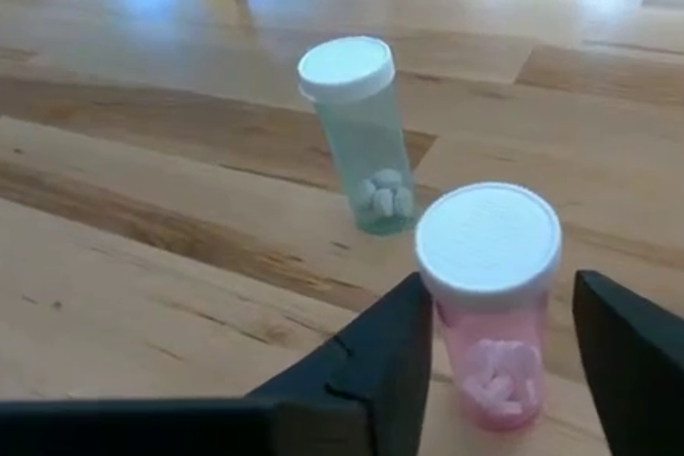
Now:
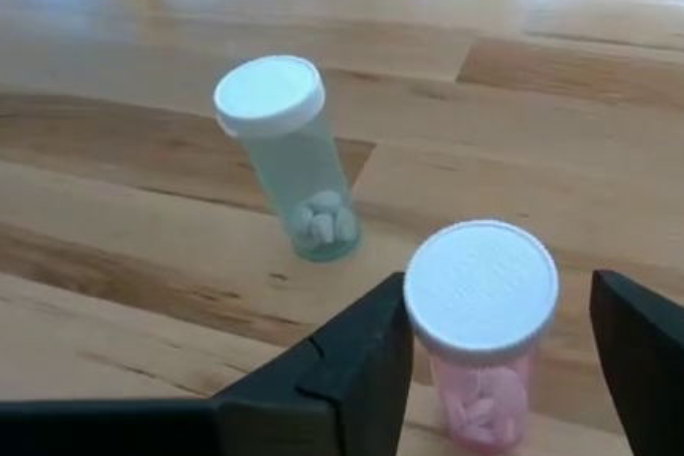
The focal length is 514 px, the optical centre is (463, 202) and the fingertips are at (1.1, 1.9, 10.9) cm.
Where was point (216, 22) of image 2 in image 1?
[297, 31]
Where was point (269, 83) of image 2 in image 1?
[347, 56]
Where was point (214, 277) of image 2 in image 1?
[282, 243]
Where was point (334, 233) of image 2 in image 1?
[393, 208]
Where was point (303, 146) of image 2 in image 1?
[372, 117]
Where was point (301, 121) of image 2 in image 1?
[373, 89]
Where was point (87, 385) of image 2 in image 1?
[166, 327]
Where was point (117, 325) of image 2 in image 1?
[195, 278]
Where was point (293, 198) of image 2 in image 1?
[359, 172]
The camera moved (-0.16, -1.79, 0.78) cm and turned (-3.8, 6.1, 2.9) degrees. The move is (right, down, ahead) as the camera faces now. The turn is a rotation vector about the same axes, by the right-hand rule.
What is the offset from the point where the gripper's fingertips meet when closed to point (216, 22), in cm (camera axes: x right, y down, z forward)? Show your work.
Same point in image 1: (297, 31)
Lens distortion: small
Corrected for the turn = (297, 31) rotated by (3.8, -6.1, -2.9) degrees = (219, -5)
Disparity in y = -5 − 22 = -27 px
Pixels from centre = -5 − 202 = -207 px
Depth = (focal length × move down − pixels from centre × move ahead) ÷ disparity = (514 × (-1.79) − (-207) × 0.78) ÷ (-27) = (-920.06 − (-161.46)) ÷ (-27) = -758.6 ÷ (-27) = 28.1 cm
Right of the camera ≈ -13.7 cm
Down from the camera ≈ -9.9 cm
Offset = (right, down, depth) − fingertips = (-13.7, -9.9, 28.1) − (1.1, 1.9, 10.9) = (-14.8, -11.8, 17.2) cm
Between the fingers? no
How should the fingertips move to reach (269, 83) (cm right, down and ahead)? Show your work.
Same point in image 1: (347, 56)
Lens distortion: small
Corrected for the turn = (347, 56) rotated by (3.8, -6.1, -2.9) degrees = (276, 21)
Disparity in y = 21 − 83 = -62 px
Pixels from centre = 21 − 202 = -181 px
Depth = (focal length × move down − pixels from centre × move ahead) ÷ disparity = (514 × (-1.79) − (-181) × 0.78) ÷ (-62) = (-920.06 − (-141.18)) ÷ (-62) = -778.88 ÷ (-62) = 12.6 cm
Right of the camera = (x − centre x) × depth ÷ focal length = (269 − 463) × 12.6 ÷ 514 = -4.8 cm
Down from the camera = (y − centre y) × depth ÷ focal length = (83 − 202) × 12.6 ÷ 514 = -2.9 cm
Offset = (right, down, depth) − fingertips = (-4.8, -2.9, 12.6) − (1.1, 1.9, 10.9) = (-5.9, -4.8, 1.7) cm
Between the fingers? no
